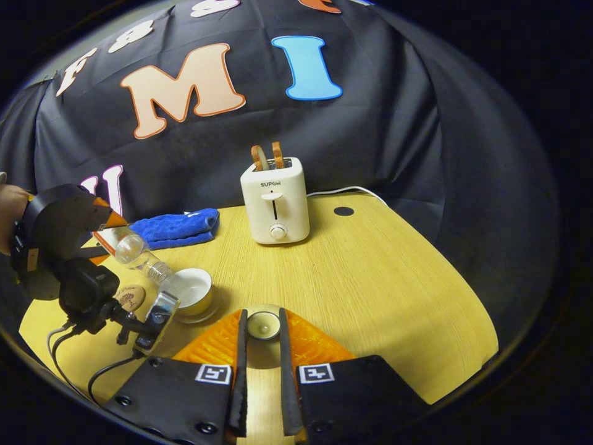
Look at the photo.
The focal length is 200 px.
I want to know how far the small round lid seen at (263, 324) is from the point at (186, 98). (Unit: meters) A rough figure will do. 0.67m.
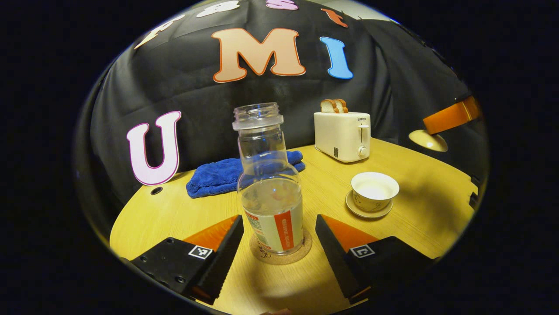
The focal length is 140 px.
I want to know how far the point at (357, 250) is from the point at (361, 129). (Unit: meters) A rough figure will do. 0.35m.
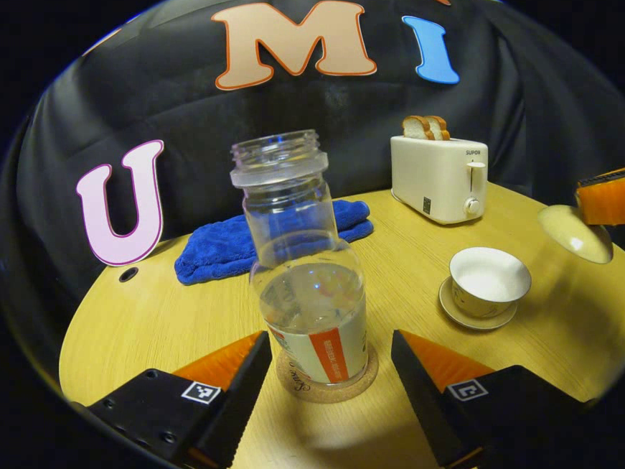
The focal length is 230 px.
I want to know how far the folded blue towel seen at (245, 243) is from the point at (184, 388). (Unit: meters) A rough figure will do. 0.29m.
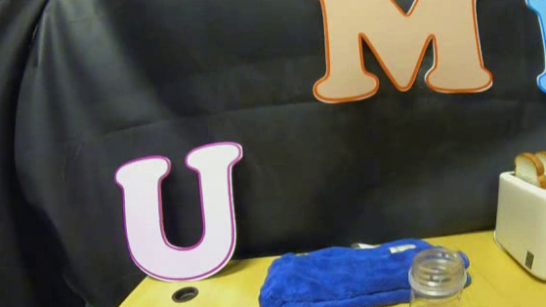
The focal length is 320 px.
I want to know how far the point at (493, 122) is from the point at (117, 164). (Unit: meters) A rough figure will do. 0.78m.
